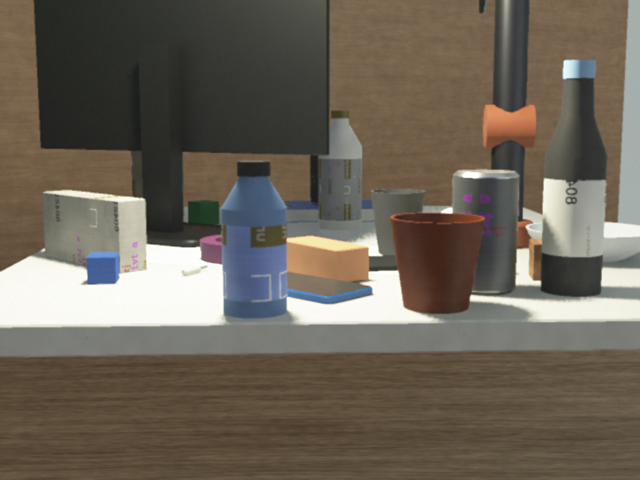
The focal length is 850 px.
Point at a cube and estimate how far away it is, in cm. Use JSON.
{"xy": [103, 268], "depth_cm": 90.6}
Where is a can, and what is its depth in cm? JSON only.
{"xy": [499, 226], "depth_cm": 83.7}
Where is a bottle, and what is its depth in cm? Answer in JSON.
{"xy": [574, 192], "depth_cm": 83.0}
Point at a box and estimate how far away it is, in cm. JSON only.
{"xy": [95, 227], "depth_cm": 99.9}
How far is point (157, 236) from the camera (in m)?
1.20
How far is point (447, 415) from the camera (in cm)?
289.9
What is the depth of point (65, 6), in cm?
132.7
